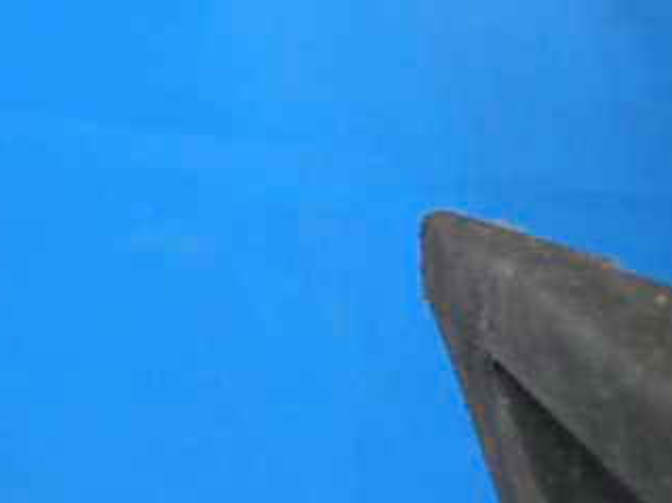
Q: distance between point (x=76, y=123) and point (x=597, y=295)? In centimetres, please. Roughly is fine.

46 cm

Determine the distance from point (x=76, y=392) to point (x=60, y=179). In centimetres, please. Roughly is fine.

11 cm

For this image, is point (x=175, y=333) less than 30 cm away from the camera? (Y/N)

N

